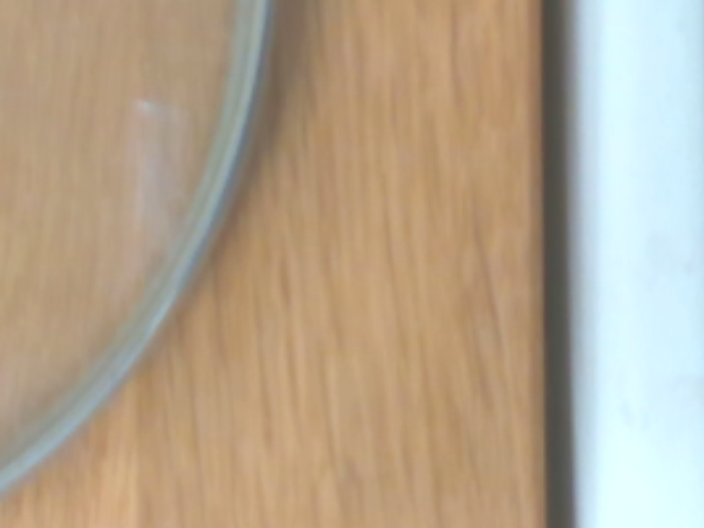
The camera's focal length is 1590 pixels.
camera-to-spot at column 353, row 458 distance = 19 cm
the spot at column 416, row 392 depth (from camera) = 19 cm
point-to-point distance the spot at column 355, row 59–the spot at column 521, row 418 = 5 cm
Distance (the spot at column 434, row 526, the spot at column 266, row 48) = 6 cm
